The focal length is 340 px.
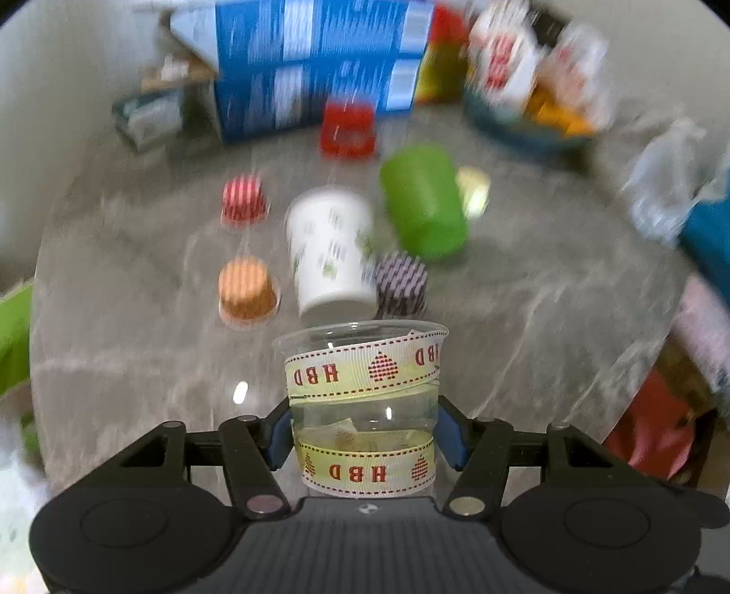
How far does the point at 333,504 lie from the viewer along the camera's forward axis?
2.26 inches

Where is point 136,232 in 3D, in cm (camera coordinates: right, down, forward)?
(-23.9, -7.3, 29.9)

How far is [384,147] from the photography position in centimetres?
41.8

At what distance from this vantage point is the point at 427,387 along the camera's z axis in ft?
0.390

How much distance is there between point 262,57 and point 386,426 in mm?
421

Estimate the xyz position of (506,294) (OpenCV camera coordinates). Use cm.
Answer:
(12.4, -0.4, 28.5)

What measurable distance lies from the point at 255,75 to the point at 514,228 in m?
0.358

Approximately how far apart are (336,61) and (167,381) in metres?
0.428

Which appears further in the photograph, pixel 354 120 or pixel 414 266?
pixel 354 120

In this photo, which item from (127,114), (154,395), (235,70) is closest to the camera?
(154,395)

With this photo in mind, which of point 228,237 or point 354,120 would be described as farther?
point 354,120

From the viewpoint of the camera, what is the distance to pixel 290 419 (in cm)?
11.9

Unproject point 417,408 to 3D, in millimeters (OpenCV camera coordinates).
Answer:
(18, 39, 115)

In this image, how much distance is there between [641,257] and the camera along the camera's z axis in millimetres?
358

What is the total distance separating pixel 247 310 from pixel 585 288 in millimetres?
321

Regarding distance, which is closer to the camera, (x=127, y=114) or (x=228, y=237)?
(x=228, y=237)

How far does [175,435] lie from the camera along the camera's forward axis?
80 mm

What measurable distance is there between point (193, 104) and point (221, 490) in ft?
1.970

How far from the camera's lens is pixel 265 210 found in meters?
0.320

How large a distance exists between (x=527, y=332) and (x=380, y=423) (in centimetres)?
20.2

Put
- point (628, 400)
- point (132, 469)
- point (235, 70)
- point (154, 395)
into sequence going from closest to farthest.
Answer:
point (132, 469) → point (154, 395) → point (628, 400) → point (235, 70)

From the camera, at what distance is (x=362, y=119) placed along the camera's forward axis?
0.351 meters

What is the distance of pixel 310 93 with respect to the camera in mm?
406
